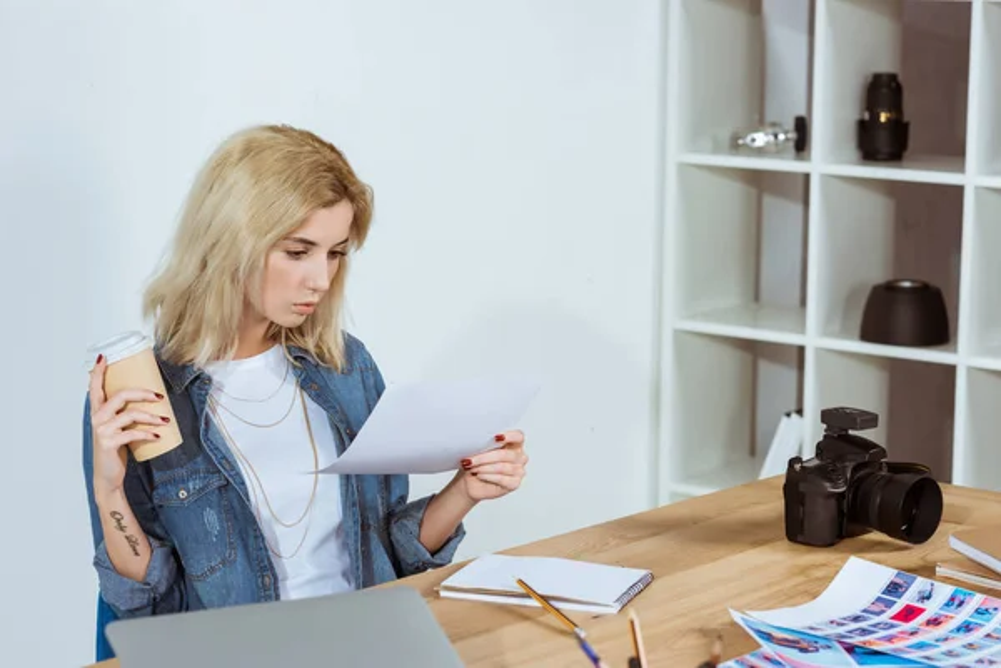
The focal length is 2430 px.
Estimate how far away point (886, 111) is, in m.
4.72
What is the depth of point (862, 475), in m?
3.49
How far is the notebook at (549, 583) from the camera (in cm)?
335.0
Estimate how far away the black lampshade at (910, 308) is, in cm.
465.2
